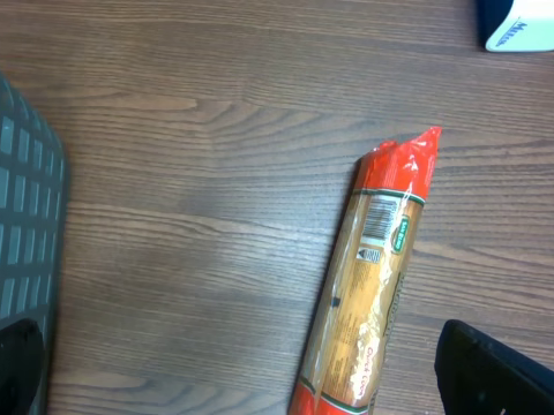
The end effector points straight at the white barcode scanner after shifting 27.6 cm right and 7.4 cm up.
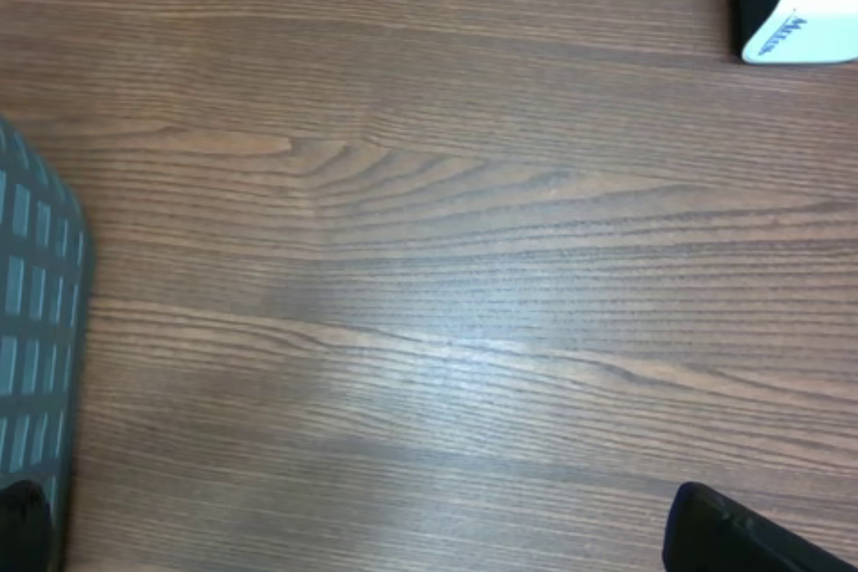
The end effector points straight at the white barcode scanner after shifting 28.0 cm right and 7.4 cm up.
